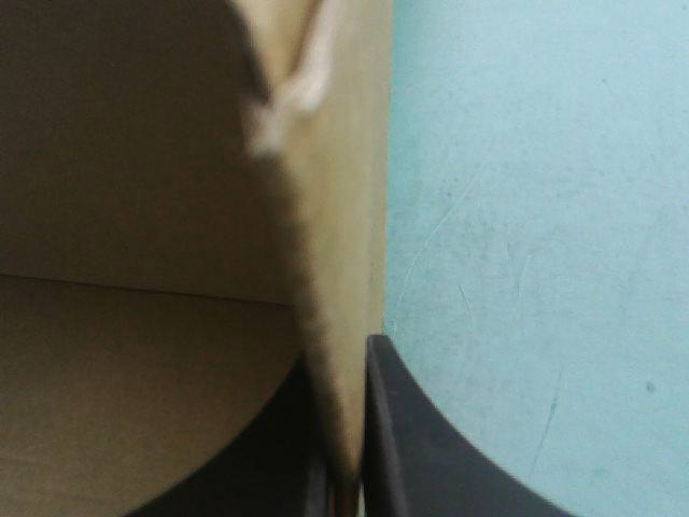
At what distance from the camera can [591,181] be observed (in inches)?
10.01

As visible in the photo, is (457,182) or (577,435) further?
(457,182)

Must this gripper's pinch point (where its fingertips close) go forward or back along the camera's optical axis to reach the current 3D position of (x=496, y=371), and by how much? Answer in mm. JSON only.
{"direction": "forward", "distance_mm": 88}

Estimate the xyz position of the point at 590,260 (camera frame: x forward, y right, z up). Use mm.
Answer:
(232, 107, -12)

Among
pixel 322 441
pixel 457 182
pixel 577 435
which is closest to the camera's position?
pixel 322 441

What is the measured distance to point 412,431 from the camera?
3.16 inches

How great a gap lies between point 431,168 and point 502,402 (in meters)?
0.117

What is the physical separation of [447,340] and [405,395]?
0.132 meters

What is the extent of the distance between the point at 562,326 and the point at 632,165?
94 millimetres

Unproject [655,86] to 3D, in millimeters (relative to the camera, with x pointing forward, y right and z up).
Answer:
(282, 164, 77)

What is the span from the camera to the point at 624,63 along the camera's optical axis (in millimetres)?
294

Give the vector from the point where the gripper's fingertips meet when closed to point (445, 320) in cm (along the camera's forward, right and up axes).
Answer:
(10.1, 4.1, -0.5)

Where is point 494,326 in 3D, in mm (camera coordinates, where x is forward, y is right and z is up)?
(220, 63, -39)

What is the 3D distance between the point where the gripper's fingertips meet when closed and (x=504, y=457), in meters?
0.102

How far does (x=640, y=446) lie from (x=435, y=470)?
159 millimetres

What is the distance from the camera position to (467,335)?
0.219 m

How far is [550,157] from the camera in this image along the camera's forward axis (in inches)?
10.40

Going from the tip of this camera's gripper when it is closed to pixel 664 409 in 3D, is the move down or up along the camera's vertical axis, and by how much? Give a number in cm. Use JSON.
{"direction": "down", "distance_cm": 3.2}

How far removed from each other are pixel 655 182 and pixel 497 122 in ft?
0.258

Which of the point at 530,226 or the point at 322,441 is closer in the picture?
the point at 322,441

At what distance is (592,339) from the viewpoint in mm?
213

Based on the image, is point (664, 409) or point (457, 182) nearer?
point (664, 409)

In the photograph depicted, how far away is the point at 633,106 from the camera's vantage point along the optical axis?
10.88 inches

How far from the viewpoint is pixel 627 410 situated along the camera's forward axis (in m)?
0.198

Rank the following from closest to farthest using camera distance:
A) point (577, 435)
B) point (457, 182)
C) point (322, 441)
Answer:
point (322, 441) → point (577, 435) → point (457, 182)

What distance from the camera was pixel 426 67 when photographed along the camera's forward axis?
0.306m

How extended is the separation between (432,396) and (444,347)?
2.1cm
